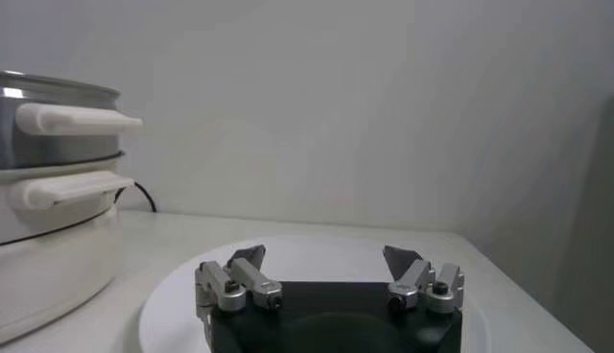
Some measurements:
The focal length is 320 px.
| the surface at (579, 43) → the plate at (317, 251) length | 0.56 m |
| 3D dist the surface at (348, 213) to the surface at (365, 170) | 0.09 m |
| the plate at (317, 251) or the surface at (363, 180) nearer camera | the plate at (317, 251) |
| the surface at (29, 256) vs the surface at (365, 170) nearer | the surface at (29, 256) |
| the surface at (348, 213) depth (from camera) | 0.61 m |
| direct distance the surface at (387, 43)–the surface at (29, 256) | 0.56 m |
